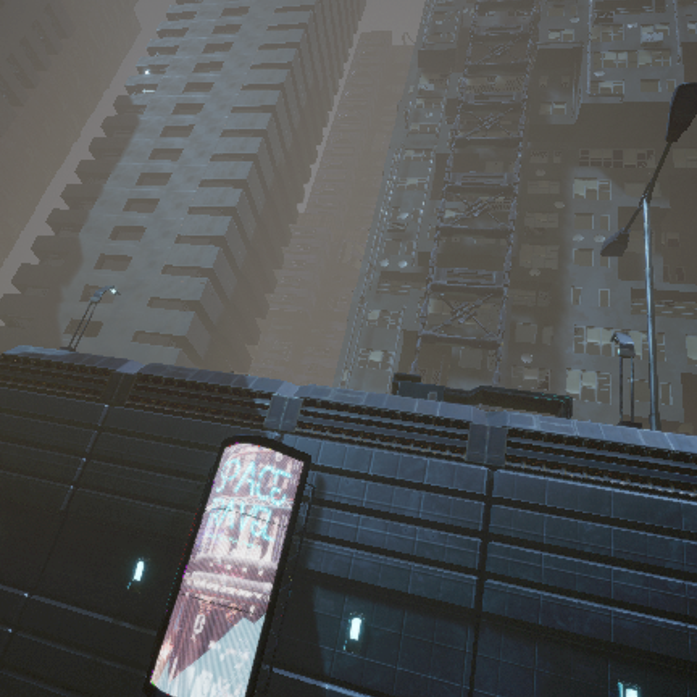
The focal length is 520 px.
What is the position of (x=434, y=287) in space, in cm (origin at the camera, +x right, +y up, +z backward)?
(496, 346, -3168)

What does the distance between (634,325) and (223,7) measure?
170ft

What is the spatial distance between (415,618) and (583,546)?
4.42 meters

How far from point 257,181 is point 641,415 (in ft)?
109

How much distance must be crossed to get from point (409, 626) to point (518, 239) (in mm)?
29030

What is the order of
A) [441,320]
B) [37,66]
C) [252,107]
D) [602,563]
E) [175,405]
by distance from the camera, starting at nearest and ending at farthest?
[602,563]
[175,405]
[441,320]
[252,107]
[37,66]

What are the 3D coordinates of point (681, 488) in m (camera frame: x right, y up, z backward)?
(8.41, -3.62, -13.83)

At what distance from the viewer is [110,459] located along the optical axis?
15307 millimetres

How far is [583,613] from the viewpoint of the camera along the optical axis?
473 inches

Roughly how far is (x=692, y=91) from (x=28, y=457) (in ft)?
82.2

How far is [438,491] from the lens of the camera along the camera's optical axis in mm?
13968

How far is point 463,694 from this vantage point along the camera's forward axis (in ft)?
37.8

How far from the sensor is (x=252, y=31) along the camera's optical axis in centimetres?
5319

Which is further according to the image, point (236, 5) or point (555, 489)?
point (236, 5)

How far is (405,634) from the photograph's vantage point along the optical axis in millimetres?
12254

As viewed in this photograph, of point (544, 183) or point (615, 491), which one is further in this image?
point (544, 183)

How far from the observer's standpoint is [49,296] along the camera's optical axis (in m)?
38.4

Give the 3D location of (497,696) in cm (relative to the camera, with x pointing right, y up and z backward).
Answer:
(334, -788, -1147)

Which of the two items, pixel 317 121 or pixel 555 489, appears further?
pixel 317 121

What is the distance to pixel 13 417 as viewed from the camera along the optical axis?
16.4m

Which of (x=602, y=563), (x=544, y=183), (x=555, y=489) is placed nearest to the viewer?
(x=602, y=563)

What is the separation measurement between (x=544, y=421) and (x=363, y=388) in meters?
16.9

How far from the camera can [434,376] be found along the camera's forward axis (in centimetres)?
3328
